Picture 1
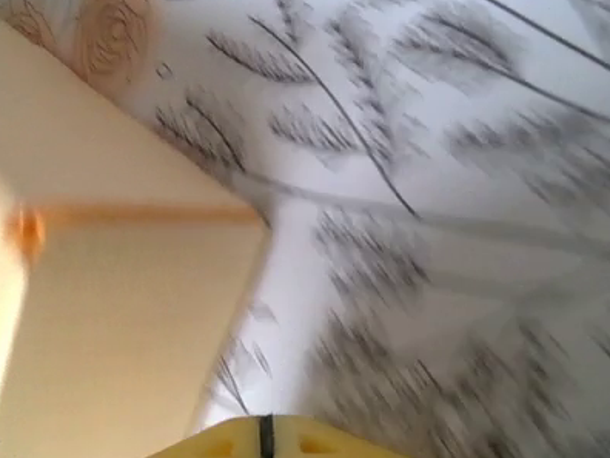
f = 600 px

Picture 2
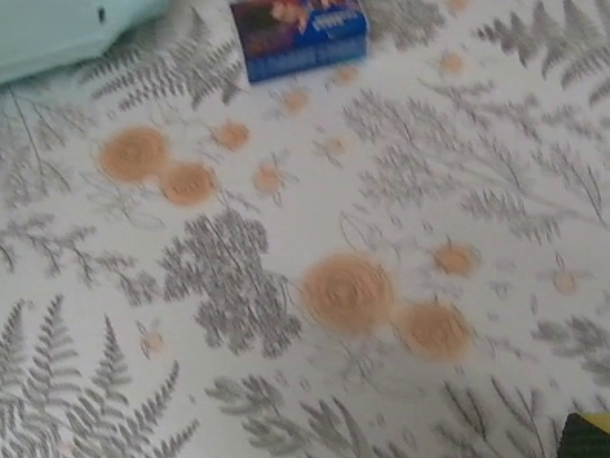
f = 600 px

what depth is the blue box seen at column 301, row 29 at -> It's 342 mm away.
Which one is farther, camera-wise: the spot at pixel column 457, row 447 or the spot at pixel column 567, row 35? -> Looks like the spot at pixel column 567, row 35.
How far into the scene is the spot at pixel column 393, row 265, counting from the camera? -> Looks like 290 mm.
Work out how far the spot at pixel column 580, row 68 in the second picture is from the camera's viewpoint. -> It's about 353 mm away.
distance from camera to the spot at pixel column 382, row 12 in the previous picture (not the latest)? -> It's about 86 mm away.
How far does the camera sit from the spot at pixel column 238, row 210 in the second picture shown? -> It's roughly 312 mm from the lens.
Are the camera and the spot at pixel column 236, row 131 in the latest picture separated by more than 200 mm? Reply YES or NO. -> YES
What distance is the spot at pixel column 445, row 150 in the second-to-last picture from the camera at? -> The depth is 82 mm.
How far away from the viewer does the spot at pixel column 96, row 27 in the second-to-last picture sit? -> 127 mm or so.
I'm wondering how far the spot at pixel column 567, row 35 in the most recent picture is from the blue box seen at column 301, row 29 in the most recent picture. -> That's roughly 161 mm.
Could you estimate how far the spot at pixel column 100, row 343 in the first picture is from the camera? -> Roughly 82 mm.
